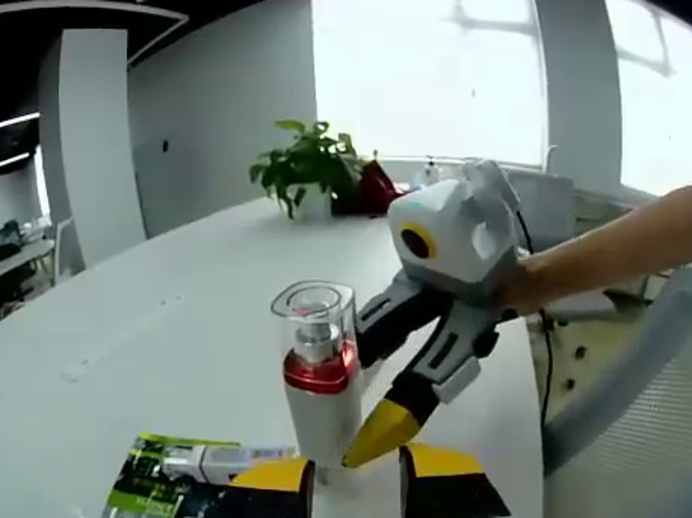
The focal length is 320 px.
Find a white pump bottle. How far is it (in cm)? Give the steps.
Position in the image: (321, 393)
Opposite edges: (283, 377), (361, 370)
Size in the image = √((361 - 283)² + (377 - 370)²) = 78 px
Actual size ≈ 4.4 cm
Depth = focal length × actual size / size in the image = 320 × 4.4 / 78 = 18.1 cm
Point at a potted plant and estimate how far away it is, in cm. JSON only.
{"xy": [302, 174], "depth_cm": 93.5}
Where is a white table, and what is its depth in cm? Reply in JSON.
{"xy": [76, 378], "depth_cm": 34.4}
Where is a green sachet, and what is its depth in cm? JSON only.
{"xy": [169, 481], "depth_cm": 21.8}
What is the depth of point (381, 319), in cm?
22.9
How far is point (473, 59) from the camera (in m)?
1.690
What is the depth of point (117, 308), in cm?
54.4
